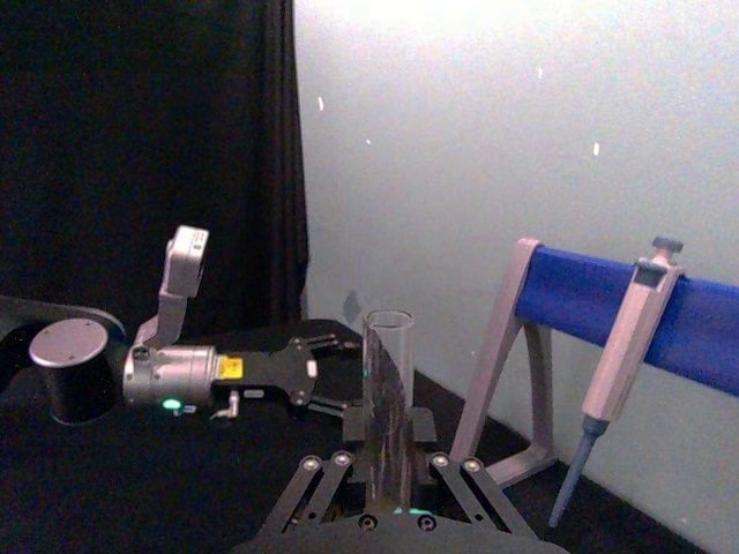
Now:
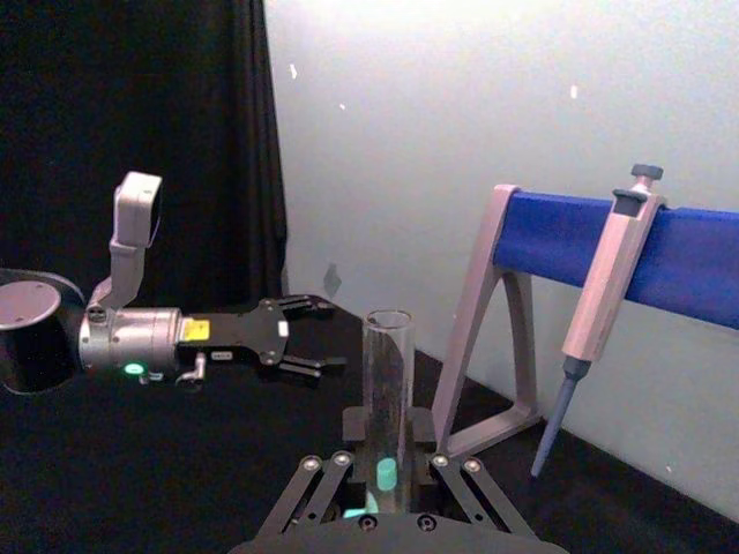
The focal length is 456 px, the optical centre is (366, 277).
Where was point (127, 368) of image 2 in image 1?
[165, 403]
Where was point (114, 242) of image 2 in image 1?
[163, 291]
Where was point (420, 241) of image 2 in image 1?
[441, 277]
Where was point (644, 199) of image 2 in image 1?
[664, 271]
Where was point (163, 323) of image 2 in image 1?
[200, 362]
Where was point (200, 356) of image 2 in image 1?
[233, 393]
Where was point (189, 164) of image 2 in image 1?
[217, 189]
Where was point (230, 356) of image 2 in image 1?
[261, 394]
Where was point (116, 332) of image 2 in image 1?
[157, 370]
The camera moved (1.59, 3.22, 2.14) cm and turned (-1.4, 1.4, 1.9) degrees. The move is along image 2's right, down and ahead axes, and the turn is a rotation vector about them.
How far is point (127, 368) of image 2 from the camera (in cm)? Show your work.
Same point in image 1: (165, 403)
Lens distortion: small
Without the rotation = (165, 403) rotated by (1.4, -1.4, -1.9) degrees = (157, 399)
Parallax in y = 399 − 368 = 31 px
Pixels from centre = 399 − 277 = 122 px
Depth = (focal length × move down − pixels from centre × move ahead) / parallax = (456 × 3.22 − 122 × 2.14) / 31 = (1468.32 − 261.08) / 31 = 1207.24 / 31 = 38.9 cm
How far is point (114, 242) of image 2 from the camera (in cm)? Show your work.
Same point in image 1: (163, 291)
Lens distortion: small
Without the rotation = (163, 291) rotated by (1.4, -1.4, -1.9) degrees = (150, 287)
Parallax in y = 287 − 242 = 45 px
Pixels from centre = 287 − 277 = 10 px
Depth = (focal length × move down − pixels from centre × move ahead) / parallax = (456 × 3.22 − 10 × 2.14) / 45 = (1468.32 − 21.4) / 45 = 1446.92 / 45 = 32.2 cm
